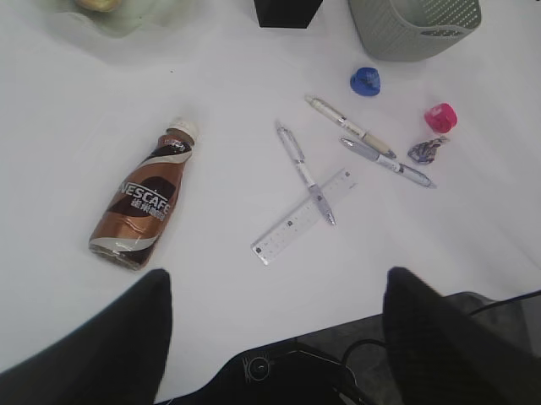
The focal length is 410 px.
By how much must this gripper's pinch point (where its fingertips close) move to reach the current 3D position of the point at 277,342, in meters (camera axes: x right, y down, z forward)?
(0.005, 0.136, 0.334)

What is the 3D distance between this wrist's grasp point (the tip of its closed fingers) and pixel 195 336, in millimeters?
341

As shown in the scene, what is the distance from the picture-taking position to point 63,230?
419 mm

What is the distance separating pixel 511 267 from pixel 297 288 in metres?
0.318

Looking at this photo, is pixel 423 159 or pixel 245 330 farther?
pixel 423 159

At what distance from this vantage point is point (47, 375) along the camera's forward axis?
0.069 metres

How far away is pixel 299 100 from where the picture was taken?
55.0 cm

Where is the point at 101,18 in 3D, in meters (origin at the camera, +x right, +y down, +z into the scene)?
(-0.198, -0.198, 0.486)

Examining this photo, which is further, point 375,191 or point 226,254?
point 375,191

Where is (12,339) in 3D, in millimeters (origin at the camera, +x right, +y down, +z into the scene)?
(-236, 138, 381)

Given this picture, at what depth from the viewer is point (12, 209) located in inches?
16.15

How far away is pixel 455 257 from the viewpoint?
554mm

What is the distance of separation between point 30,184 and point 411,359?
42.6 cm

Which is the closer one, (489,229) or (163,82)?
(163,82)

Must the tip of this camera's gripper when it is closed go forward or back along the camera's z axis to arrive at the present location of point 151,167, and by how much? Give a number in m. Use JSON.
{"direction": "forward", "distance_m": 0.294}

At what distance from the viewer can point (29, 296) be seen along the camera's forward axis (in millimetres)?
394

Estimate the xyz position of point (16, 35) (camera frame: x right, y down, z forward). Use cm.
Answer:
(-28.0, -16.9, 46.0)

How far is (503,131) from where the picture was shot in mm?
648

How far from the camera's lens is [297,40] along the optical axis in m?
0.577

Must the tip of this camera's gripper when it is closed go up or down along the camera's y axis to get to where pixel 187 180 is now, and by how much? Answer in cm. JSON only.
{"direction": "up", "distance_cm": 4.0}

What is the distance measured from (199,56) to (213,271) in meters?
0.266

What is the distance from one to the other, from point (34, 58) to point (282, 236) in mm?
339

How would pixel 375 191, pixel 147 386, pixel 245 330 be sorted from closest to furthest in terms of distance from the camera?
pixel 147 386, pixel 245 330, pixel 375 191

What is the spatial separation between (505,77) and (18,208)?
2.356ft

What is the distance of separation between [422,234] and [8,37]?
54.3 centimetres

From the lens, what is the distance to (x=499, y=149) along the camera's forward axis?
2.081 feet

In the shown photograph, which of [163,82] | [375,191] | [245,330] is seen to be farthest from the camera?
[375,191]
